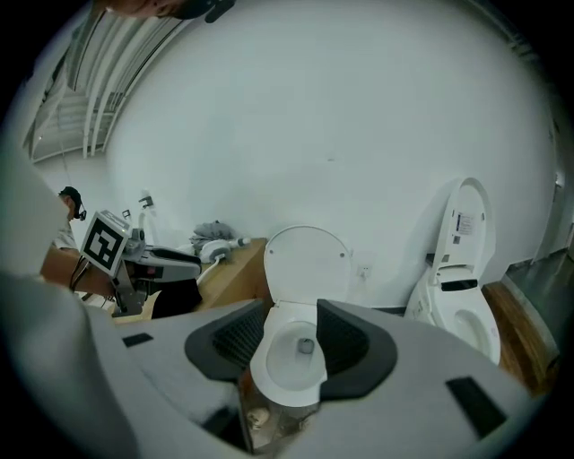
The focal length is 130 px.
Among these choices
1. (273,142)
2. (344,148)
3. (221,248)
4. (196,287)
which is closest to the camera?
(196,287)

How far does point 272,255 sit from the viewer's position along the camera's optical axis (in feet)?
1.832

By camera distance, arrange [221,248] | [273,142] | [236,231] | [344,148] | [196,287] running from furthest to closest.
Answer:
[236,231] > [221,248] > [273,142] > [344,148] > [196,287]

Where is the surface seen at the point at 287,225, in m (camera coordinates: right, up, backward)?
(-0.008, 0.038, -0.740)

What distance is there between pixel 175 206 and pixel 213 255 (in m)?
0.775

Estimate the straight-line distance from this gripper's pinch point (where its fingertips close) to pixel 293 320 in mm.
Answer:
571

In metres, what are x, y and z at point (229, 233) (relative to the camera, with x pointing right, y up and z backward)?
(-0.392, -0.008, -0.843)

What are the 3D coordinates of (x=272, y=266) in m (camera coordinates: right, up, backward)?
(-0.073, -0.151, -0.577)

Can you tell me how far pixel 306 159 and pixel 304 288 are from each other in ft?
1.925

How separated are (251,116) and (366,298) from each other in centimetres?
130.0

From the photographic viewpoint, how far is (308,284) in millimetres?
558

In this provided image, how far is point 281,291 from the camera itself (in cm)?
61.7

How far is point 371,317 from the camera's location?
6.9 centimetres

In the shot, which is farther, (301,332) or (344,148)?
(301,332)

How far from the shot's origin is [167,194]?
3.062 ft

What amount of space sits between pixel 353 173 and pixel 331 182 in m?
0.110

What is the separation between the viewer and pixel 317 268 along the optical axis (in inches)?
20.35

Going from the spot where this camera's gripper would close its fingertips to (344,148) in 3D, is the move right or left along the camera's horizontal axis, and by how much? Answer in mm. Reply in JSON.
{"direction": "right", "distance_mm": 252}

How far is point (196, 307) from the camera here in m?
0.389

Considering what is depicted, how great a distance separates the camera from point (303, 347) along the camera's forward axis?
0.617 metres

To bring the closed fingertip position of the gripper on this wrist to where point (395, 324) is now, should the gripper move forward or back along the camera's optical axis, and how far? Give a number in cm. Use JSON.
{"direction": "back", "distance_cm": 5.2}

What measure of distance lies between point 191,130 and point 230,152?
0.392 m

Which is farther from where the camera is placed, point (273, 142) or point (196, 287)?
point (273, 142)

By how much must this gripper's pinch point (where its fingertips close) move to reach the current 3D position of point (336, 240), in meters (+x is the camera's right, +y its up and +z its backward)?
(0.176, 0.023, -0.355)

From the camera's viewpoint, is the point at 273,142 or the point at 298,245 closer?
the point at 298,245

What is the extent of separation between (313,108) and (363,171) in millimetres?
361

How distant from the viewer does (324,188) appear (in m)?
0.609
